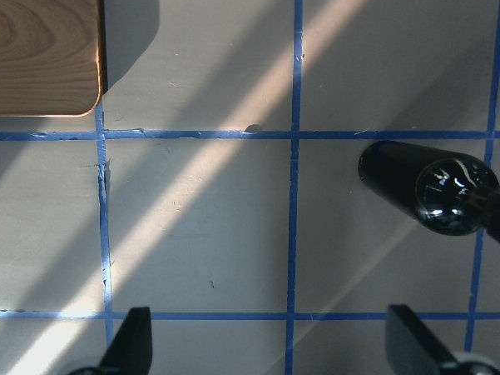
Query: For the fingers to point straight at the wine bottle, how much horizontal and vertical travel is needed in millimetres? Count right and up as positive.
Result: (156, 31)
Query: What distance along the pointing axis separates the jaws from the wine bottle in millimetres?
Result: 150
